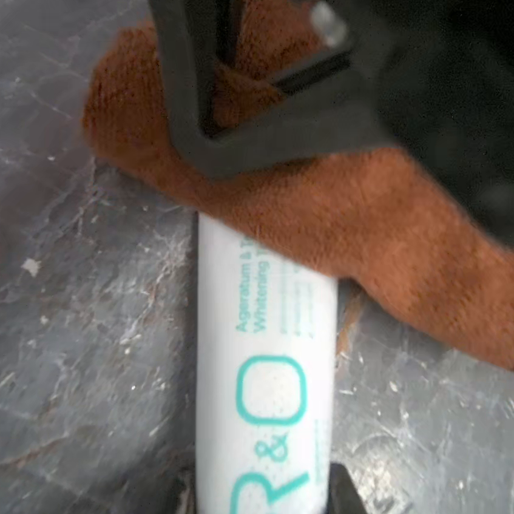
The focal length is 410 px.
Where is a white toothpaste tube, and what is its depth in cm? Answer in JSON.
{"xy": [267, 307], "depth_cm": 9.5}
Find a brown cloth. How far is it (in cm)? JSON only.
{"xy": [352, 213], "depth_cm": 9.8}
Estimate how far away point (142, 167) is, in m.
0.11
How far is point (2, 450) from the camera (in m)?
0.09
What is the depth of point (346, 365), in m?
0.12
